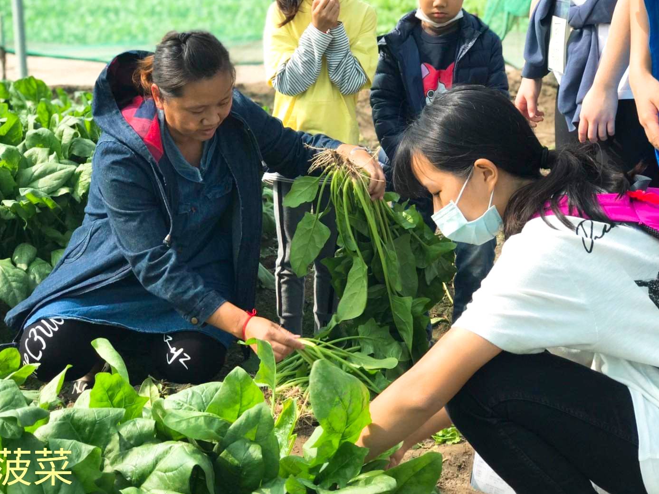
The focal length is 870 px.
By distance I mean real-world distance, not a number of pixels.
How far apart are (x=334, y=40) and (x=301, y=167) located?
474 mm

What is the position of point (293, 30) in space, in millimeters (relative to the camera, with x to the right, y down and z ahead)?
(-116, -696, 2809)

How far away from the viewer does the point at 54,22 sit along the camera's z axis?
6.34 meters

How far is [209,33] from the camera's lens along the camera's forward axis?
223 cm

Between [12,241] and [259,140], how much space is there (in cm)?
111

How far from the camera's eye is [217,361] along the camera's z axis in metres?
2.41

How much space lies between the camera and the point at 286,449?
1757mm

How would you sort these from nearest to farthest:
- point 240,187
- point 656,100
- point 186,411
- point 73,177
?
point 186,411 < point 656,100 < point 240,187 < point 73,177

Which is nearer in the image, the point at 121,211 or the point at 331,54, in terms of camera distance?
the point at 121,211

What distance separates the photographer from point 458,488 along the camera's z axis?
211cm

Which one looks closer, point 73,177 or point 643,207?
point 643,207

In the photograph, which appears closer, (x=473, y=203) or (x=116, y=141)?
(x=473, y=203)

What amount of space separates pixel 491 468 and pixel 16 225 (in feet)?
6.28

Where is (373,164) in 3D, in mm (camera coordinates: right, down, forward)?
(115, -217, 2303)

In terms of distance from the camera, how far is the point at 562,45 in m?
2.57

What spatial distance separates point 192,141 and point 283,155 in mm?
272

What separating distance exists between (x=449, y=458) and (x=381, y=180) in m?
0.74

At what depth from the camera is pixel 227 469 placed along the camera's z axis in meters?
1.55

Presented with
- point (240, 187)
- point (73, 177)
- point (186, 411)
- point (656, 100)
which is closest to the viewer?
point (186, 411)

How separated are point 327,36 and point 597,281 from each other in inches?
55.1

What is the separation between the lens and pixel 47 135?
3180mm

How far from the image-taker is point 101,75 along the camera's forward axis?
7.48 feet

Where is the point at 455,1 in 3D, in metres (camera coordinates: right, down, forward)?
(0.40, -0.78, 2.77)
